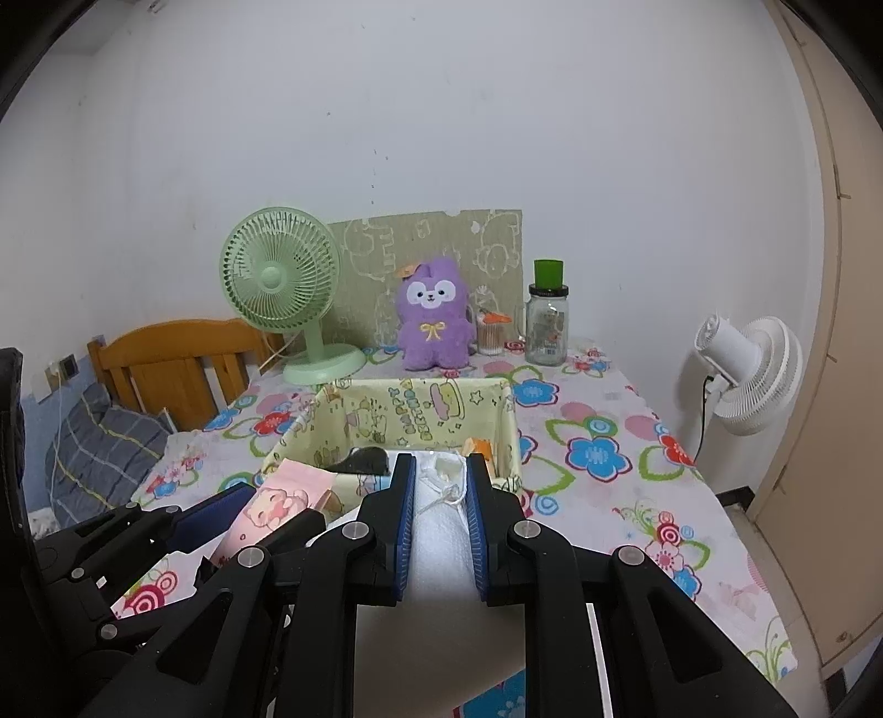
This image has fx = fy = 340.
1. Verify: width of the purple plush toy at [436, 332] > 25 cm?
no
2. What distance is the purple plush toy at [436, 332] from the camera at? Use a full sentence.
Seen from the camera, the purple plush toy at [436, 332] lies at a depth of 58.8 cm.
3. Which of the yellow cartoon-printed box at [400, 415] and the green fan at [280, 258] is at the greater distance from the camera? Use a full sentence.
When the yellow cartoon-printed box at [400, 415] and the green fan at [280, 258] are compared by camera distance, the farther is the green fan.
